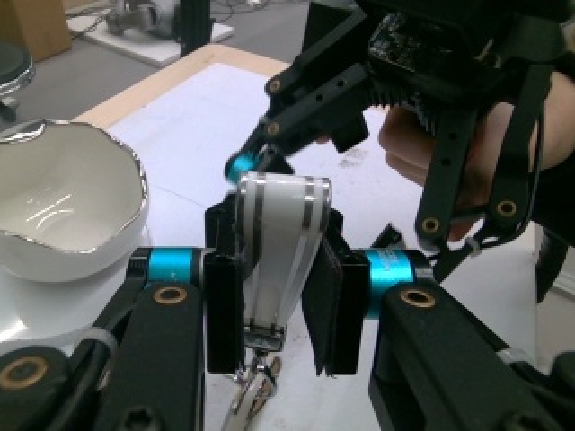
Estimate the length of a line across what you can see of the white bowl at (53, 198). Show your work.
Physical size ≈ 12.9 cm
Opposite edges: (54, 121), (54, 281)
Size in pixels = 281 - 121 = 160 px
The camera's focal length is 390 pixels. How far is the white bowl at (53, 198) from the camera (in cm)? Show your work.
Depth = focal length · physical size / size in pixels = 390 · 12.9 / 160 = 31.4 cm
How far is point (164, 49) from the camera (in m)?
2.245
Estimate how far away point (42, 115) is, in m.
1.727
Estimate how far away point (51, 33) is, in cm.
213.2
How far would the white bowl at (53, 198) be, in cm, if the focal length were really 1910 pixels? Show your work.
Depth = focal length · physical size / size in pixels = 1910 · 12.9 / 160 = 154.0 cm
